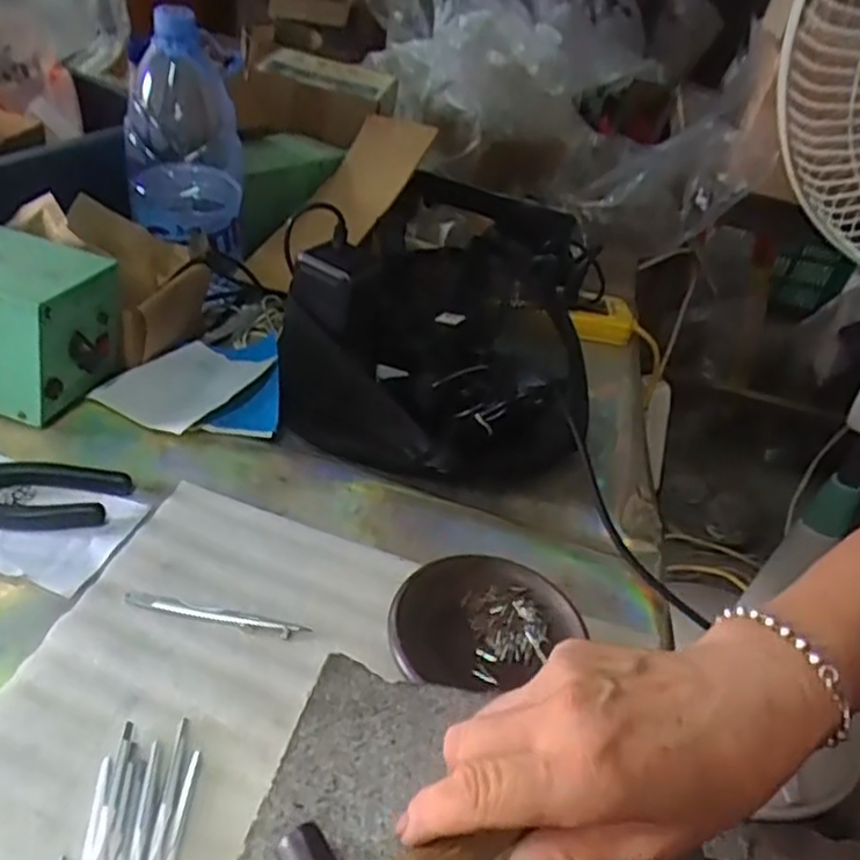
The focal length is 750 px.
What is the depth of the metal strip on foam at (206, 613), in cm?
43.3
